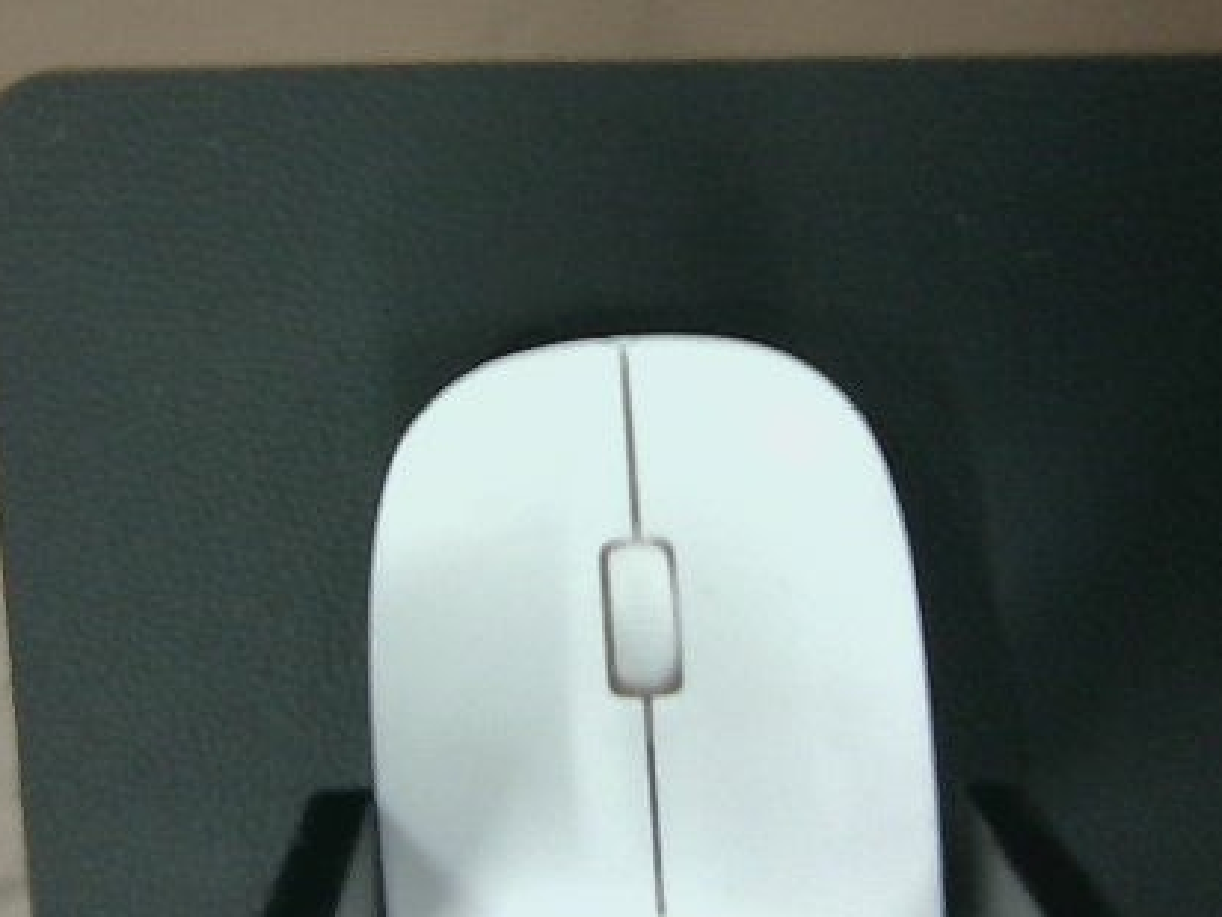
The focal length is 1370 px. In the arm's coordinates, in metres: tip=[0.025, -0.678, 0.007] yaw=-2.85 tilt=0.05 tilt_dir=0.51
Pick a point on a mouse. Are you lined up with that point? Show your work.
Mouse: at (656, 758)
Spot straight below the gripper: (665, 862)
Gap right in the image ≈ -0.001 m
Gap up in the image ≈ 0.020 m
Image right, in the arm's axes = (cos(yaw), sin(yaw)) = (cos(-2.85), sin(-2.85)) = (-0.958, -0.287)
Image up, in the arm's axes = (-sin(yaw), cos(yaw)) = (0.287, -0.958)
Move = gap right × image right + gap up × image up = -0.001 × (-0.958, -0.287) + 0.020 × (0.287, -0.958) = (0.007, -0.019) m
Target = tip + move = (0.025, -0.678) + (0.007, -0.019) = (0.032, -0.697) m
Length of the move = √(0.007² + (-0.019)²) = 0.02025 m
Lined up (within 0.02 m)? 0.02025 ≥ 0.02, so no
